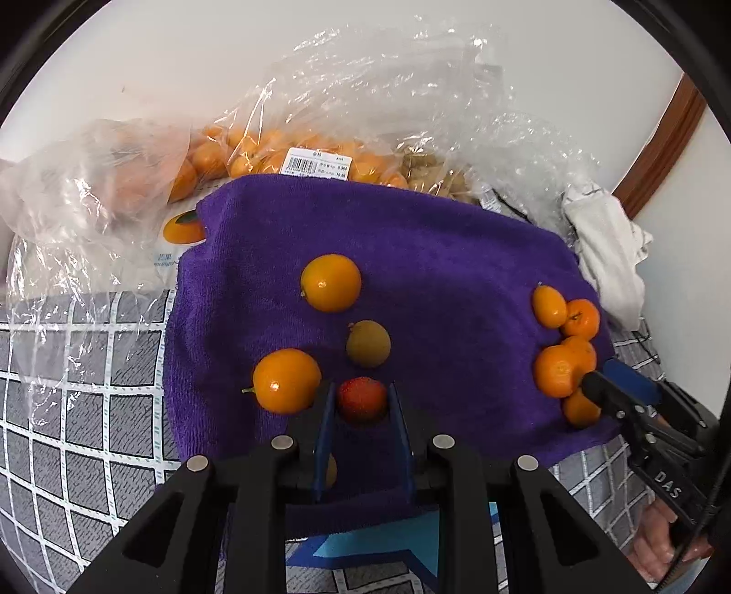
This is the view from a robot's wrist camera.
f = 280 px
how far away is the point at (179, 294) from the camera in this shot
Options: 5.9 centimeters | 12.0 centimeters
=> 12.0 centimeters
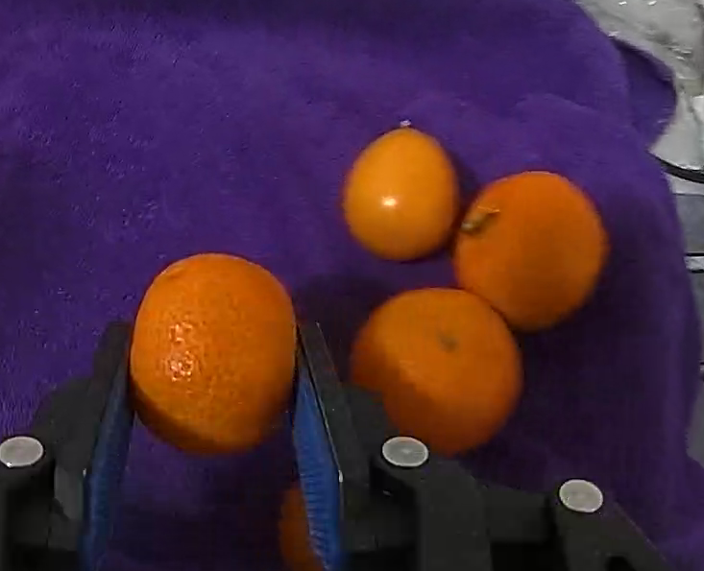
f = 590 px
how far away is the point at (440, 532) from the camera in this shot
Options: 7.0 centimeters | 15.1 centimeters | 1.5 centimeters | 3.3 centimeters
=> 7.0 centimeters
